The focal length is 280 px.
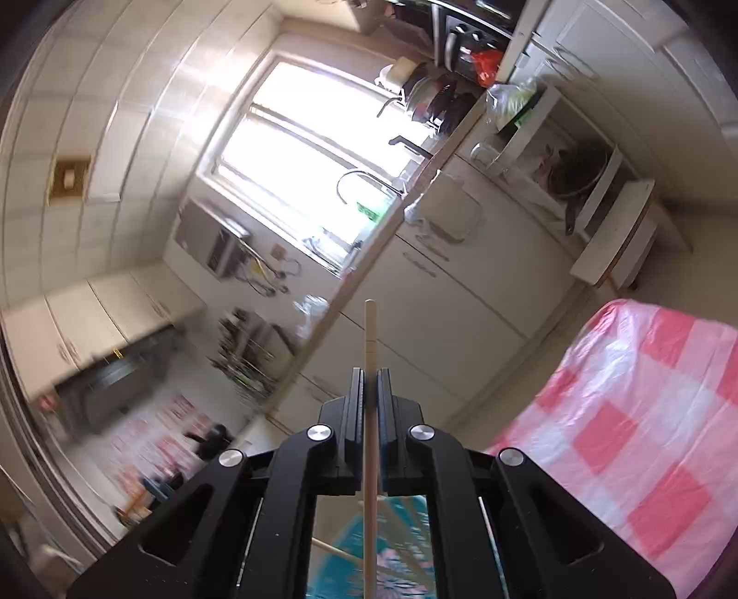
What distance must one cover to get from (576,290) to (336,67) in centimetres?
179.7

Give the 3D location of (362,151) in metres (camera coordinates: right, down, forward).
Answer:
(-0.049, -0.942, 1.509)

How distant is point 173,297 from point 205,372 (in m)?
0.62

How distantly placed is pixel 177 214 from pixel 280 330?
4.253 feet

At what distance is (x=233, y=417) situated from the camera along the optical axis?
174.7 centimetres

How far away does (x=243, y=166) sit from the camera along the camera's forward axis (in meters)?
1.69

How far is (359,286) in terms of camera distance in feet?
3.53

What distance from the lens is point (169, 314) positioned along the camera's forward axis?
1.58m

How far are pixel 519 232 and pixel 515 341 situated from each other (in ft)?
1.39

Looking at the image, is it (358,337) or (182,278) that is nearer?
(358,337)

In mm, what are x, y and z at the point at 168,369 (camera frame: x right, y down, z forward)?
(-1415, 422, 1585)

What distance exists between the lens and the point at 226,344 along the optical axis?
184.9cm

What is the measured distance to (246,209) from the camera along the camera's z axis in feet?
5.46

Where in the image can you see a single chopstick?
(370,346)

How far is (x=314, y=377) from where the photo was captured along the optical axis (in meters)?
1.24

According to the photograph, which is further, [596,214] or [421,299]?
[421,299]

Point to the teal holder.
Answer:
[401,553]

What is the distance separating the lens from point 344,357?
1.18 m

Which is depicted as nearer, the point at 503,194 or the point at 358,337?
the point at 503,194

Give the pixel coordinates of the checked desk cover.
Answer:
[637, 438]
